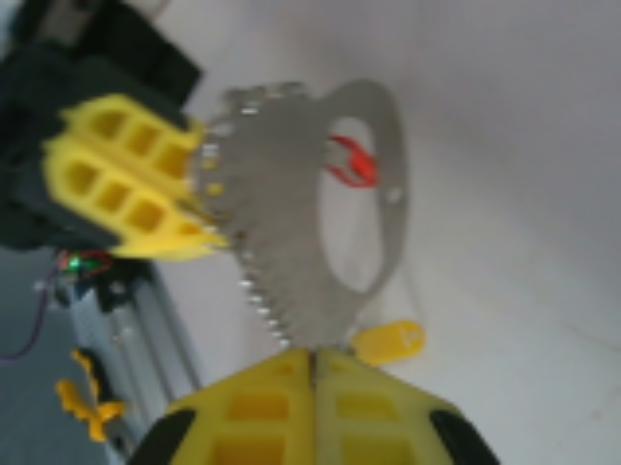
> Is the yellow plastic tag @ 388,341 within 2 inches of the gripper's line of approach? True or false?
False.
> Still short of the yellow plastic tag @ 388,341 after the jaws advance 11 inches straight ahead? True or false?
False.
